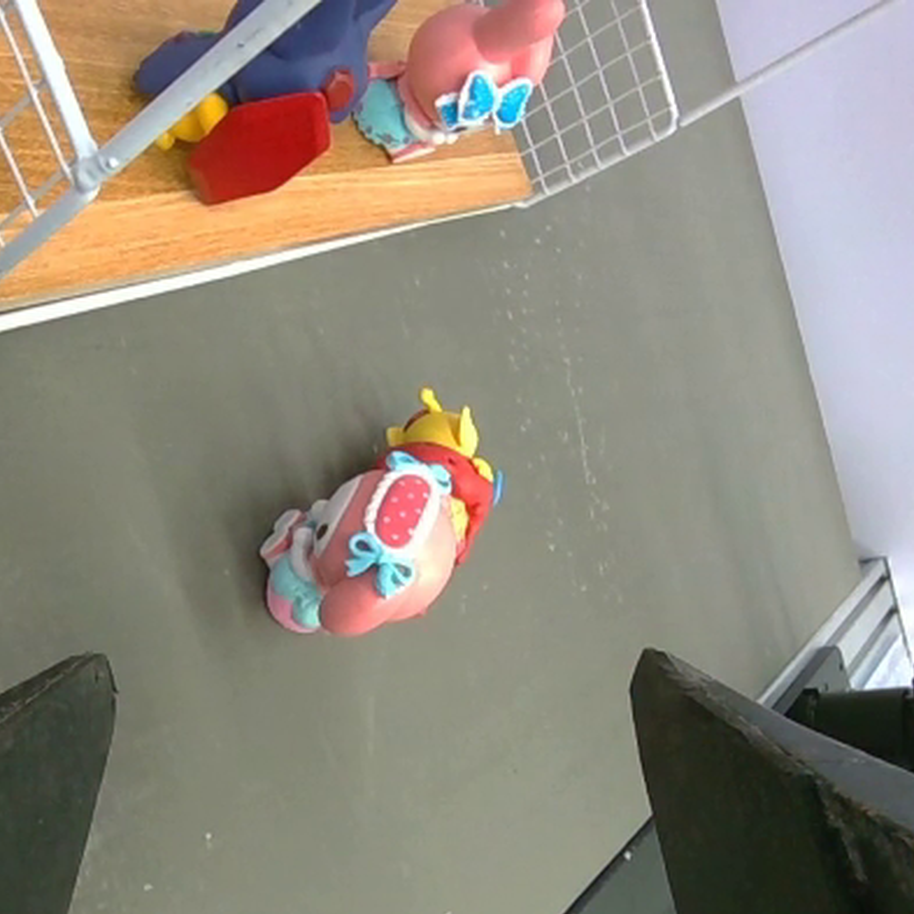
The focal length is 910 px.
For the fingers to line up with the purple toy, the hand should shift 1.2cm left.
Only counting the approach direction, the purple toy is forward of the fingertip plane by 15.1cm.
